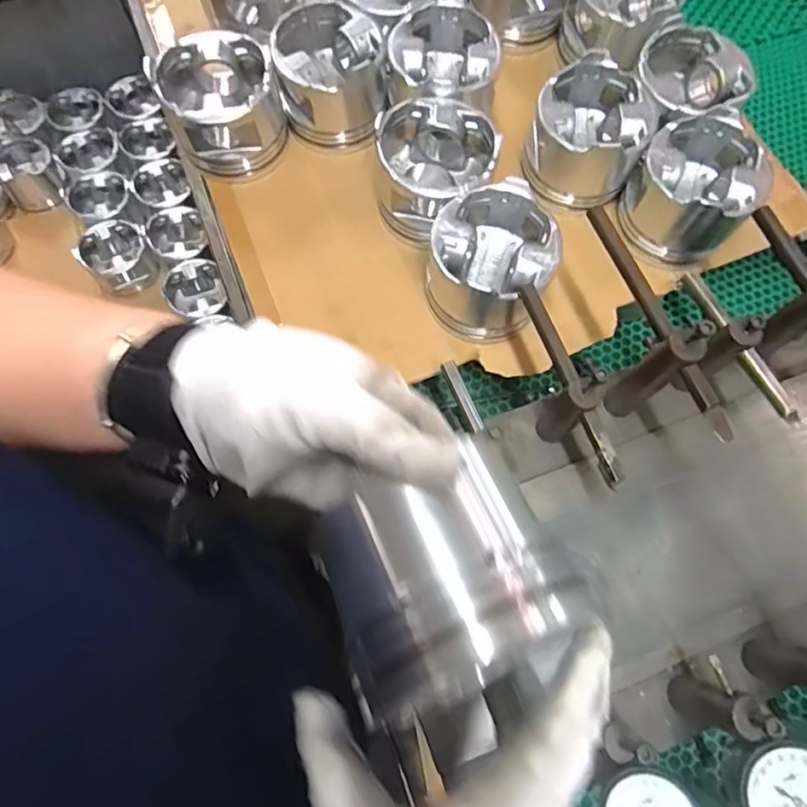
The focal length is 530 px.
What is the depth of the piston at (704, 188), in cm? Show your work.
Endpoints: (627, 243), (752, 130)
Physical size ~ 14.8 cm
Size in the image = sqrt((752 - 627)**2 + (243 - 130)**2) = 169 px
Depth = focal length * physical size / size in the image = 530 * 14.8 / 169 = 46.4 cm
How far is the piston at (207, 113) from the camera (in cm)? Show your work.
Endpoints: (193, 32), (256, 173)
Physical size ~ 14.0 cm
Size in the image = sqrt((256 - 193)**2 + (173 - 32)**2) = 154 px
Depth = focal length * physical size / size in the image = 530 * 14.0 / 154 = 48.2 cm
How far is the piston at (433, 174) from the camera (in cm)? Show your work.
Endpoints: (425, 98), (425, 244)
Physical size ~ 12.9 cm
Size in the image = 244 - 98 = 146 px
Depth = focal length * physical size / size in the image = 530 * 12.9 / 146 = 46.8 cm
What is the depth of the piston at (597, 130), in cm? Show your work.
Endpoints: (628, 72), (547, 200)
Physical size ~ 13.7 cm
Size in the image = sqrt((628 - 547)**2 + (200 - 72)**2) = 151 px
Depth = focal length * physical size / size in the image = 530 * 13.7 / 151 = 48.1 cm
